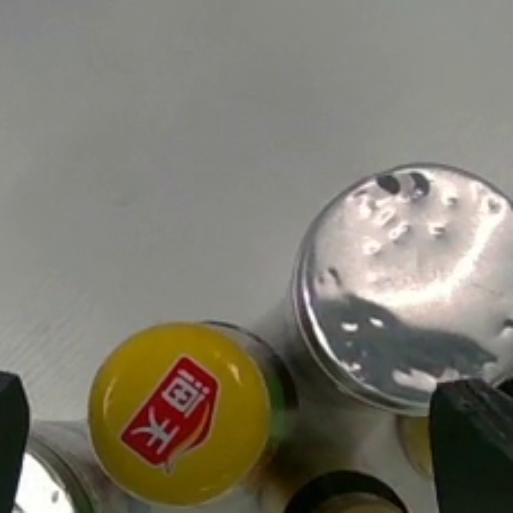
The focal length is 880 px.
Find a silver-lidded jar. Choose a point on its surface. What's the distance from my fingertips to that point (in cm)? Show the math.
Where the fingertips would meet: pixel (223, 393), depth ≈ 14.9 cm
Silver-lidded jar: pixel (417, 280), depth ≈ 19.8 cm
Ahead = object depth − fingertip depth = 19.8 − 14.9 = 4.9 cm
Right of the fingertips ≈ 4.2 cm
Down from the fingertips ≈ -2.0 cm
Total distance = √(ahead² + right² + down²) = √(4.9² + 4.2² + (-2.0)²) = 6.8 cm
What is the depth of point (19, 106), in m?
0.354
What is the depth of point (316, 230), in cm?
20.3
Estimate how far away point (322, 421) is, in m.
0.338
